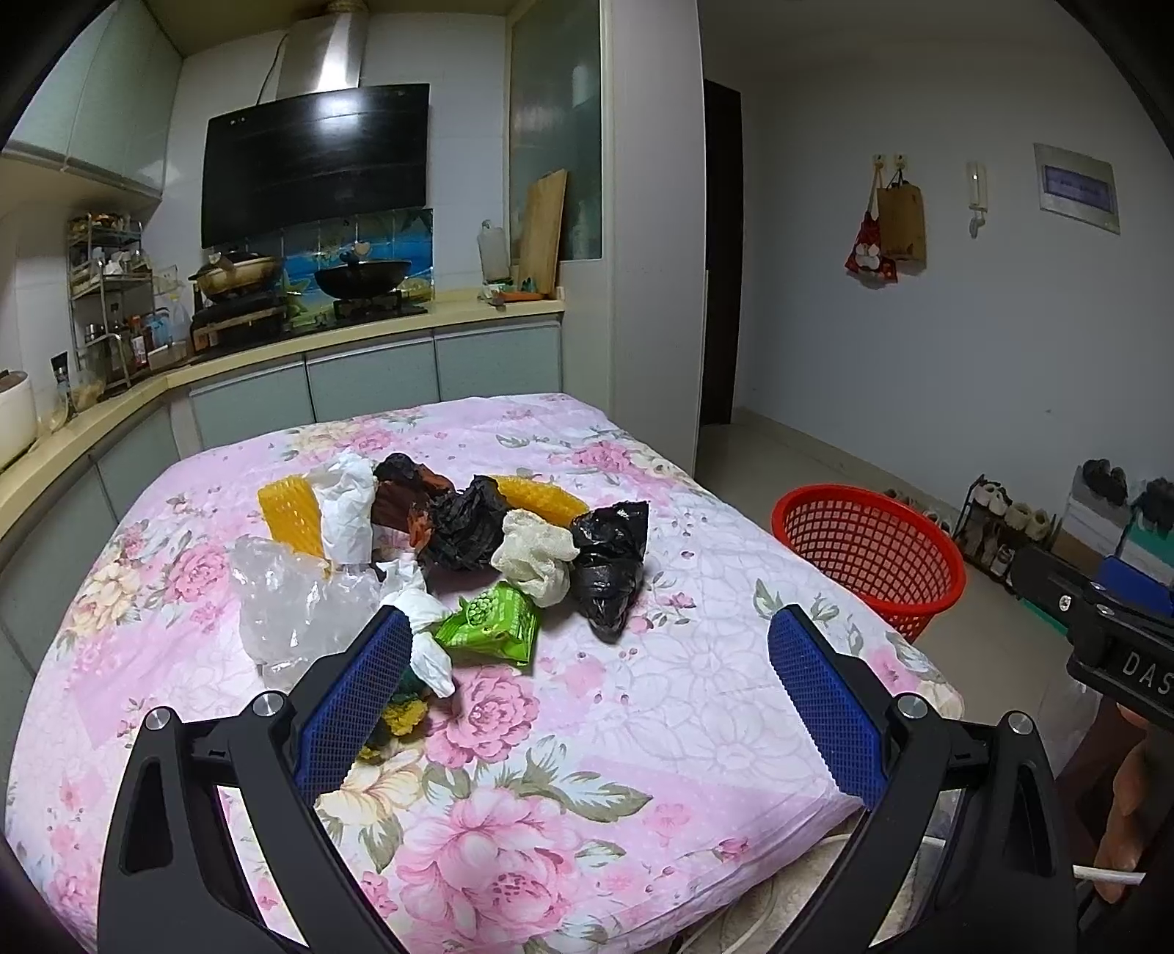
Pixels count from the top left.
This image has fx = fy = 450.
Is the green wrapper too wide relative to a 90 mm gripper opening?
no

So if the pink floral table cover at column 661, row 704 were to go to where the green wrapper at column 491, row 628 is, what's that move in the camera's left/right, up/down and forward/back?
86 mm to the left, 34 mm up and 20 mm forward

